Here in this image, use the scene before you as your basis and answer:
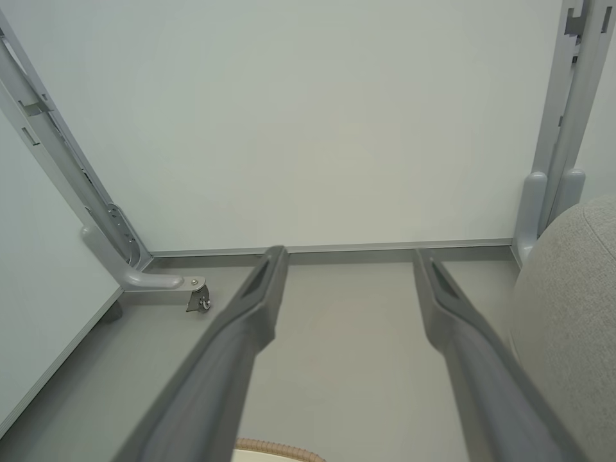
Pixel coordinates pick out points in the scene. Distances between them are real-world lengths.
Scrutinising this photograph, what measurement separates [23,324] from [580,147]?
110.1 cm

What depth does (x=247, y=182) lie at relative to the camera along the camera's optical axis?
74.8 centimetres

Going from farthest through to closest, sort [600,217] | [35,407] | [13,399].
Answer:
[35,407], [13,399], [600,217]

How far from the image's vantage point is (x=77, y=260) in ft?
2.420

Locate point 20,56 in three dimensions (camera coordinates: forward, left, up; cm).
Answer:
(67.7, 58.1, 35.3)

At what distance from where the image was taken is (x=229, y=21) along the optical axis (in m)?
0.562

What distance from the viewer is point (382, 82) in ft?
1.840

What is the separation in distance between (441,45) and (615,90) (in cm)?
30.2

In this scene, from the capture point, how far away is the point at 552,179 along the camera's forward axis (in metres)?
0.572

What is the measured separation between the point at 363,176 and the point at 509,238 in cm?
36.7

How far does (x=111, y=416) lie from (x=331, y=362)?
455mm

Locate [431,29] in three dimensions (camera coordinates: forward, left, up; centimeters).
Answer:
(49.8, -19.7, 32.2)

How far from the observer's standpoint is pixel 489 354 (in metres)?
0.063

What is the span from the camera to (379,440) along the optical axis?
47.0 cm

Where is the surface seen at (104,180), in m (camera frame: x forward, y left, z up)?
(0.842, 0.510, 0.126)

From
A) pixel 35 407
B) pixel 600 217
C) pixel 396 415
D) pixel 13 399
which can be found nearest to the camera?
pixel 600 217

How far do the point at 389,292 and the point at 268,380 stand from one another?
33.5 cm

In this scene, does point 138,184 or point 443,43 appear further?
point 138,184

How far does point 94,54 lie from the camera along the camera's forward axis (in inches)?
25.73

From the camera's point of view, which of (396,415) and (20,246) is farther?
(20,246)

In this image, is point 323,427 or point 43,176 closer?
point 323,427

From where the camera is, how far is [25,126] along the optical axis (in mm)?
660
